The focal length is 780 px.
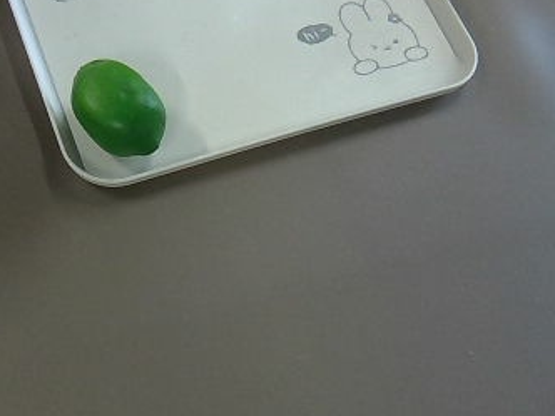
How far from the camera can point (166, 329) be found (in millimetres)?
464

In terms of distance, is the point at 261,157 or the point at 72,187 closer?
the point at 72,187

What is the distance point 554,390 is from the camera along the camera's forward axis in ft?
1.606

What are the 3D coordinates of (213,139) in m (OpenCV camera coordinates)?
(-0.043, -0.046, 0.525)

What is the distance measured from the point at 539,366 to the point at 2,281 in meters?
0.336

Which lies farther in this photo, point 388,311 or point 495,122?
point 495,122

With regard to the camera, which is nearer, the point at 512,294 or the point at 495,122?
the point at 512,294

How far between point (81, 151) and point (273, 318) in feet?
0.545

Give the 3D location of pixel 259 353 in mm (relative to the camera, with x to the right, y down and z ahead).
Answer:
(-10, 88, 468)

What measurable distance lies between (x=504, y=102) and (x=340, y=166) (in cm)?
13.7

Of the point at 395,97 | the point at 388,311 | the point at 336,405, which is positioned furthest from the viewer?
the point at 395,97

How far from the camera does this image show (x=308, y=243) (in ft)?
1.663

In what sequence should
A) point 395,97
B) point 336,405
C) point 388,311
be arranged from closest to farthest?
point 336,405 → point 388,311 → point 395,97

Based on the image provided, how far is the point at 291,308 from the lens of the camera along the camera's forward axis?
0.484 metres

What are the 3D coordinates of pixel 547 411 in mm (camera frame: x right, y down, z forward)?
(164, 125, 482)

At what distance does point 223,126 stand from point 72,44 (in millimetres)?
122

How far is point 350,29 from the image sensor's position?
23.17 inches

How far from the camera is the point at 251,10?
581 millimetres

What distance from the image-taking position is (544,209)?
1.800 feet

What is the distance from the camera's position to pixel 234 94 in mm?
545

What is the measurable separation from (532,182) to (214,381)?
10.39 inches

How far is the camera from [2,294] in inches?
17.95

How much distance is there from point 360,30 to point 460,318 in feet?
0.737
